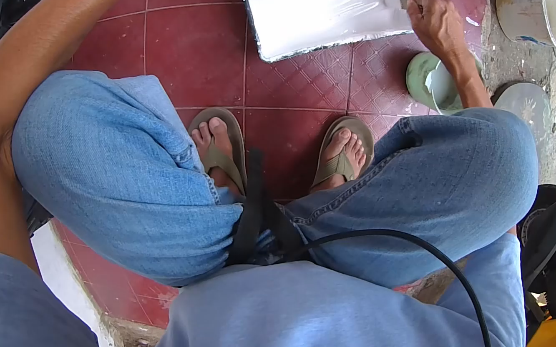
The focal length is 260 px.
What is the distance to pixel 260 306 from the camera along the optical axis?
0.188 m

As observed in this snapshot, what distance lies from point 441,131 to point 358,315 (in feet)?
0.534

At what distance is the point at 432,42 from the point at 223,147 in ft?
1.263

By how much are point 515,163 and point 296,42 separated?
354 millimetres

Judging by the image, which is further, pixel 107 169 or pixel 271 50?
pixel 271 50

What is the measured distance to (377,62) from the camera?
43.9 cm

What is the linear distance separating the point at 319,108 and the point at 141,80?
338 mm

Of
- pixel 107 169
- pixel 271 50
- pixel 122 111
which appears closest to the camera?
pixel 107 169

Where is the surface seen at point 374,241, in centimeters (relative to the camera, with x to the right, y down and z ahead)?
(8.6, 6.2, 21.4)

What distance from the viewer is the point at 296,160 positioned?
1.706ft

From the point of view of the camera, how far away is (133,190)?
0.158m

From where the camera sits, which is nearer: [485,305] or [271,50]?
[485,305]

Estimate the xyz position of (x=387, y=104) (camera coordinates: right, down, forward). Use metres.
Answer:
(0.225, -0.140, 0.477)

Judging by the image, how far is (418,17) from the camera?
25.7 cm

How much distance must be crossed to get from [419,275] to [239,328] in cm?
17.0

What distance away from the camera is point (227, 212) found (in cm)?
25.6

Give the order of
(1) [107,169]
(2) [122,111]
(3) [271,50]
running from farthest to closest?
(3) [271,50] → (2) [122,111] → (1) [107,169]

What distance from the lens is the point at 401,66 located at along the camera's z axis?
0.441 m

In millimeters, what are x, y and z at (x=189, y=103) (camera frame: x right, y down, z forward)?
(-169, -132, 454)

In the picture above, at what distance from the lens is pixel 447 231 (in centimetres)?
15.9

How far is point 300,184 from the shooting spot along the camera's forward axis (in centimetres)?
54.4

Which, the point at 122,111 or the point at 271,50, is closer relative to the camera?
the point at 122,111

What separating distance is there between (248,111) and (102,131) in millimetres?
357
